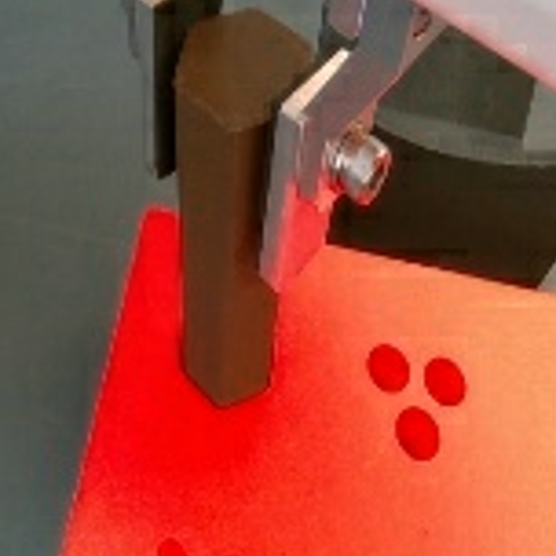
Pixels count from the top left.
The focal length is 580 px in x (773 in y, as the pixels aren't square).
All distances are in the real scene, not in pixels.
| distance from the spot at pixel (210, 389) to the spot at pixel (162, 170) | 62 mm |
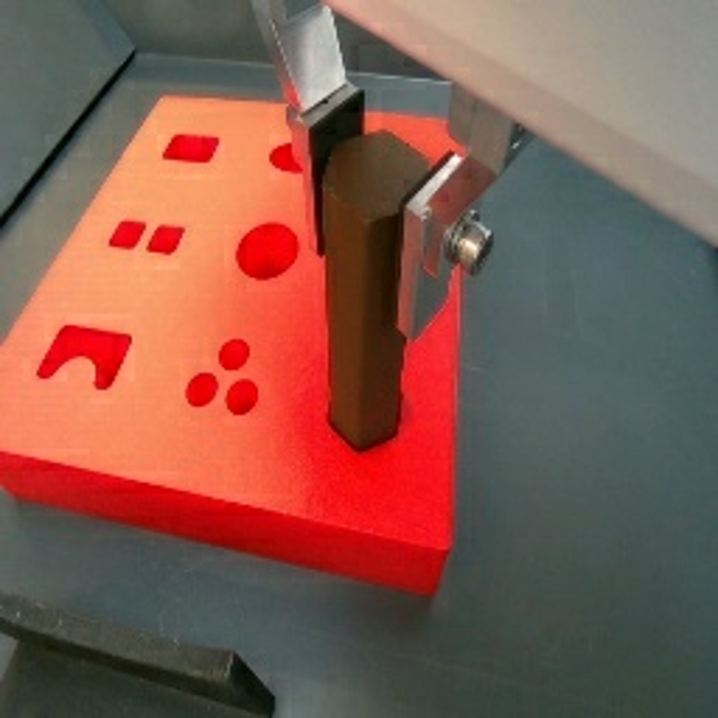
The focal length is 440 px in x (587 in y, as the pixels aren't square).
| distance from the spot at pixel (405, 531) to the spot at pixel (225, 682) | 76 mm |
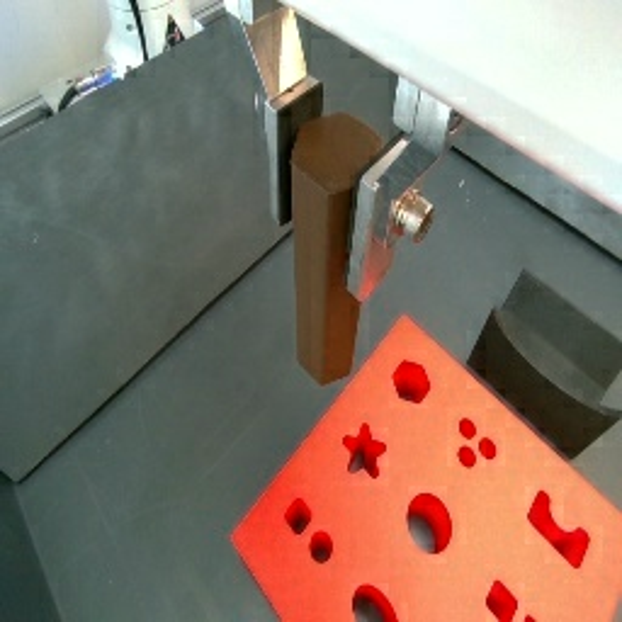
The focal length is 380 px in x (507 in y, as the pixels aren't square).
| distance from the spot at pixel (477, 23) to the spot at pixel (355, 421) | 297 mm |
